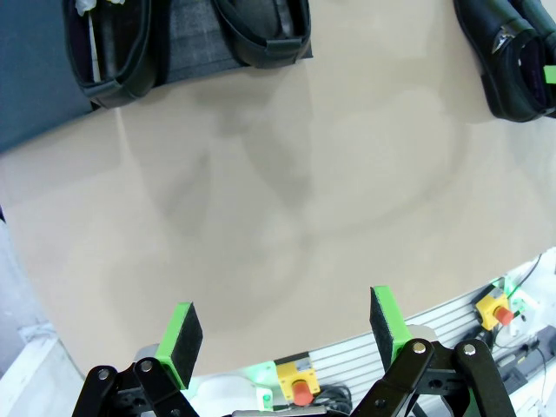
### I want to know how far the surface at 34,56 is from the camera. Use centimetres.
22.3 cm

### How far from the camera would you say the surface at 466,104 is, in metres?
0.379 m

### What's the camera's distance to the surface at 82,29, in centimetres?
18.7 cm

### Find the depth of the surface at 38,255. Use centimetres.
35.6 cm

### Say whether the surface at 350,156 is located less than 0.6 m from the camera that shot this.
Yes

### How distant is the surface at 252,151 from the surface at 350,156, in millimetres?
120 mm

